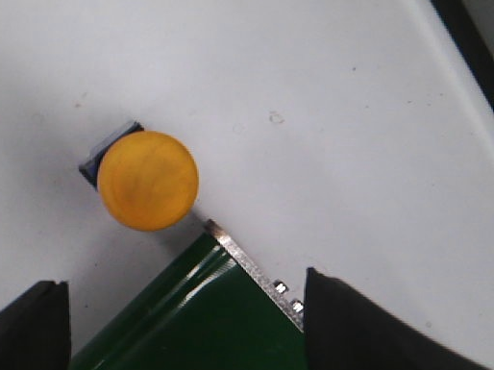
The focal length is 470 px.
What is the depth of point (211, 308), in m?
0.198
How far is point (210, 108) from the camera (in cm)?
25.3
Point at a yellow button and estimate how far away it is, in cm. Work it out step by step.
Pixel: (149, 179)
Edge pixels: (98, 180), (198, 180)
Size in the image = 198 - 98 = 100 px
Physical size: about 3.8 cm
Distance = focal length * physical size / size in the image = 470 * 3.8 / 100 = 17.9 cm
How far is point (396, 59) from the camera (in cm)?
27.9
